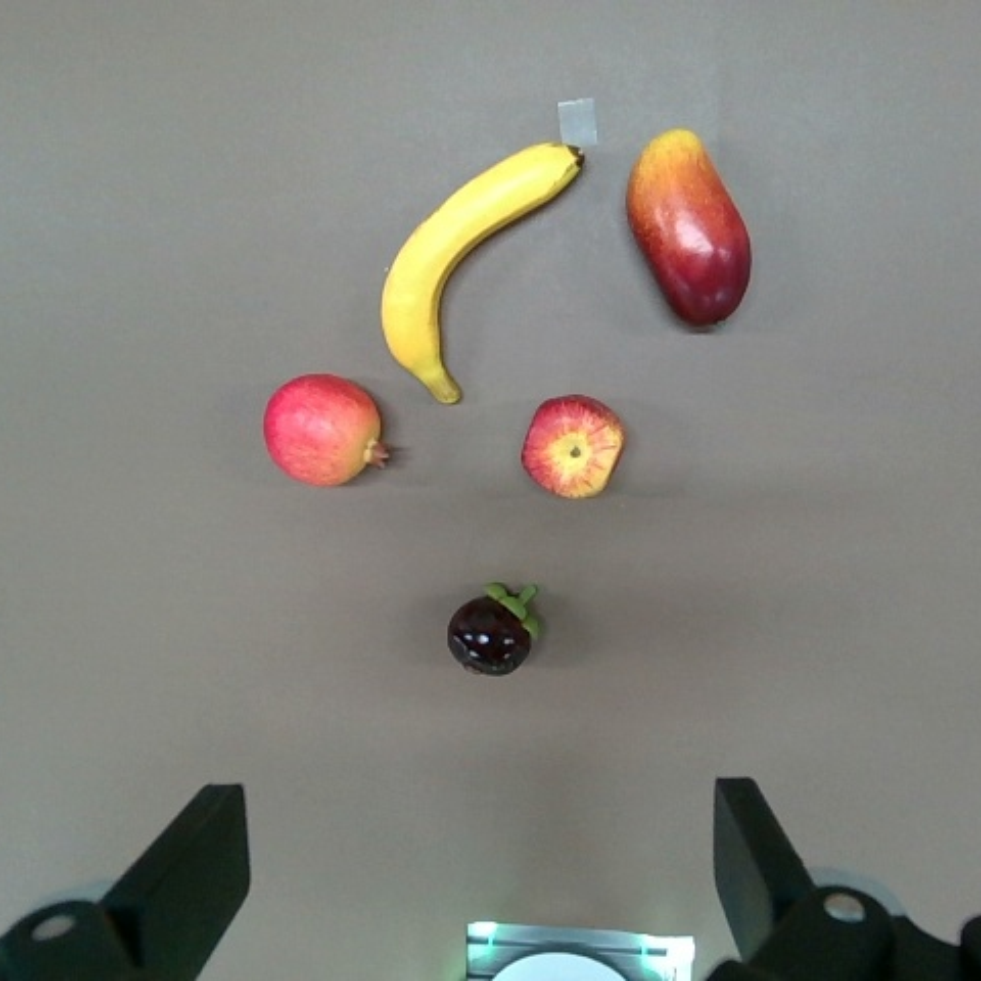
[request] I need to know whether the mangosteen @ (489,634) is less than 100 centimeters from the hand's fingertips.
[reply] yes
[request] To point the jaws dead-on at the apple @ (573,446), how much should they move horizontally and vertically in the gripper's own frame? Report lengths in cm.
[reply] 3.4 centimeters to the right; 6.5 centimeters up
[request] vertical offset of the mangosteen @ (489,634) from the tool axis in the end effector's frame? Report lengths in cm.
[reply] 6.8 centimeters down
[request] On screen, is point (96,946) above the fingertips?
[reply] no
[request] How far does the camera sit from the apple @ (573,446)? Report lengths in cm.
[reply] about 51.3 centimeters
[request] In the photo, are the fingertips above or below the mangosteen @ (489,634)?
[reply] below
